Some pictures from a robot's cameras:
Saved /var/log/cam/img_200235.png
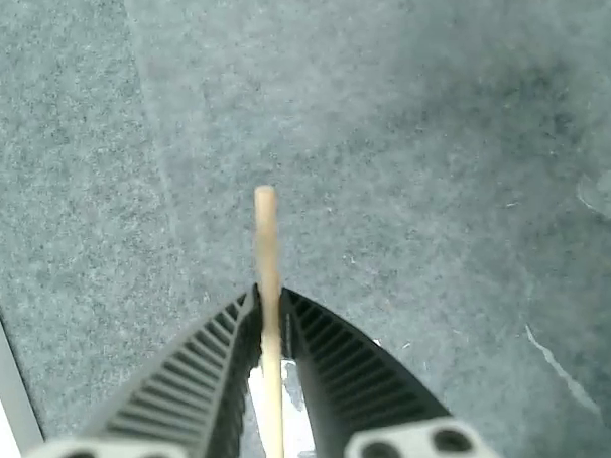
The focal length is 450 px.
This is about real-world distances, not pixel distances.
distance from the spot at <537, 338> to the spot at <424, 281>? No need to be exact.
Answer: 7 cm
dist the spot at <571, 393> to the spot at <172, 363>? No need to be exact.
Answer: 24 cm
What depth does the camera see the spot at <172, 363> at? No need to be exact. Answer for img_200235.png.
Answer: 9 cm
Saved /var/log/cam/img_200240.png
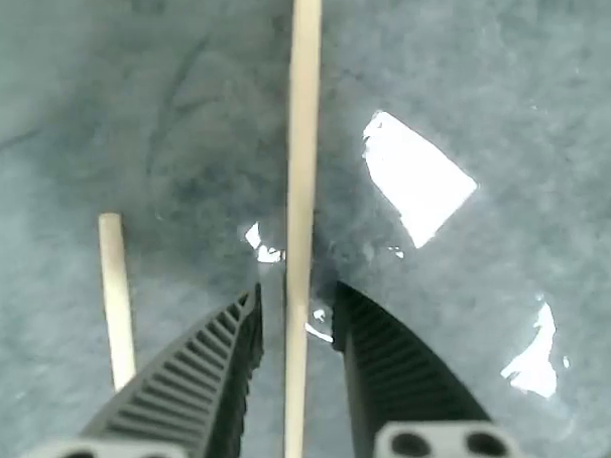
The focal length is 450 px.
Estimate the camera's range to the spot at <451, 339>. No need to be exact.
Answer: 13 cm
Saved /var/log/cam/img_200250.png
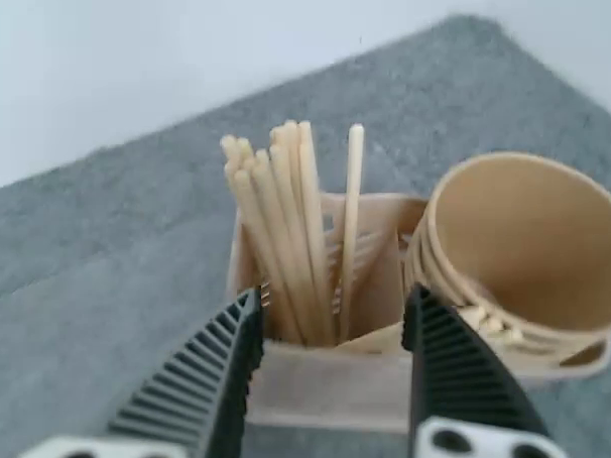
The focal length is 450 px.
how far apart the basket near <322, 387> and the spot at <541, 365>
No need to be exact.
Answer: 9 cm
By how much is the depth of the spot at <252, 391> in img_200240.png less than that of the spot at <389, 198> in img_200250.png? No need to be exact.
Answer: 5 cm
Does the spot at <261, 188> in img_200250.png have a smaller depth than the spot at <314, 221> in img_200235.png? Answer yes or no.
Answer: Yes
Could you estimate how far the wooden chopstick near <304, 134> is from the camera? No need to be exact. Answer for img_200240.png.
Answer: 10 cm
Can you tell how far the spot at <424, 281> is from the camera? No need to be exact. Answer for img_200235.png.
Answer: 26 cm
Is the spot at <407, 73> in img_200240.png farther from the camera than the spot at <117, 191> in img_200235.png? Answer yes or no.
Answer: No
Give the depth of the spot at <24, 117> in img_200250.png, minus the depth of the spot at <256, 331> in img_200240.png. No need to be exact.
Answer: 22 cm
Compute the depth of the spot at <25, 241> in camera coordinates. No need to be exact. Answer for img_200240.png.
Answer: 11 cm
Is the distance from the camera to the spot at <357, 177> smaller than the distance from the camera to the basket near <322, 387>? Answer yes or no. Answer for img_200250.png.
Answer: Yes
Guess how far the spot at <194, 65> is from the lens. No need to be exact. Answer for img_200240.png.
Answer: 9 cm
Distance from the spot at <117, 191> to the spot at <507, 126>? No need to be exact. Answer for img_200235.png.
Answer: 24 cm
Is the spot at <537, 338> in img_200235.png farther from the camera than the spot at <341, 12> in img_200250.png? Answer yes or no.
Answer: No
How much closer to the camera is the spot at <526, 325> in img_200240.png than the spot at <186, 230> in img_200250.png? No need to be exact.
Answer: 23 cm
